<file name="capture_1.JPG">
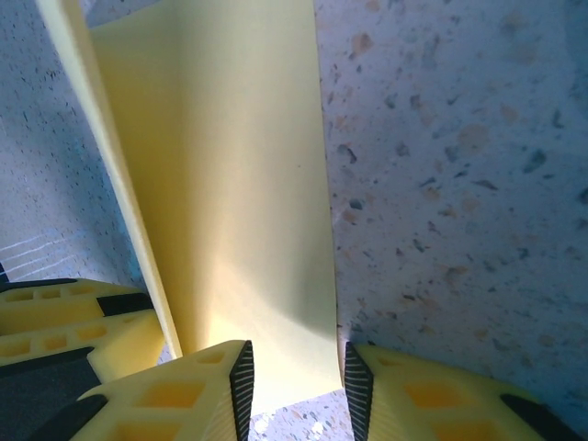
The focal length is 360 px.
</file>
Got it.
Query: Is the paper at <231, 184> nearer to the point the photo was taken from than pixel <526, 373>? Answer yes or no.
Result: no
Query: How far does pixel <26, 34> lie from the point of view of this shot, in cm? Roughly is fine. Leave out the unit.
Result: 15
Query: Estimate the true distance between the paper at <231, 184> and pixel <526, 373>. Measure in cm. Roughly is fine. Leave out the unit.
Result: 8
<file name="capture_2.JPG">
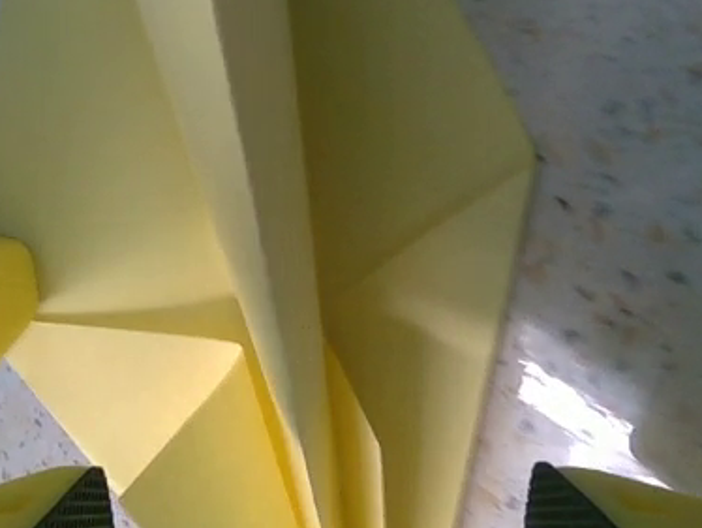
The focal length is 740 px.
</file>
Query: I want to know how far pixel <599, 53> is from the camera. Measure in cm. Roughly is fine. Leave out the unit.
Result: 10
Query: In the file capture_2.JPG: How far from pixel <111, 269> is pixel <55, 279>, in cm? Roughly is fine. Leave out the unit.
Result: 1
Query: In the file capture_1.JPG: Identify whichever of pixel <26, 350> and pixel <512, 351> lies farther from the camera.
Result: pixel <26, 350>
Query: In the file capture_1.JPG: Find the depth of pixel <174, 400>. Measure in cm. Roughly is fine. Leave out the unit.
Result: 7
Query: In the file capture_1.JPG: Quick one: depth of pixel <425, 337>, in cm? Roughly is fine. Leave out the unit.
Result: 7
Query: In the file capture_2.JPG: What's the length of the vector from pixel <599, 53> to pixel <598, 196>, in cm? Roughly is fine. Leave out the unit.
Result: 2
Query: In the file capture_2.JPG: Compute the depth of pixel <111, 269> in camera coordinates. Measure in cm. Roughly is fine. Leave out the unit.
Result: 13
